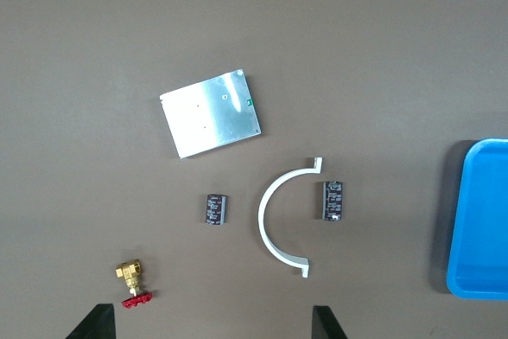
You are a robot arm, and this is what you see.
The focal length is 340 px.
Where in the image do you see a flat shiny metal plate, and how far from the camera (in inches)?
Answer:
(211, 112), 20 inches
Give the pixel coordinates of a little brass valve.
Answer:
(131, 282)
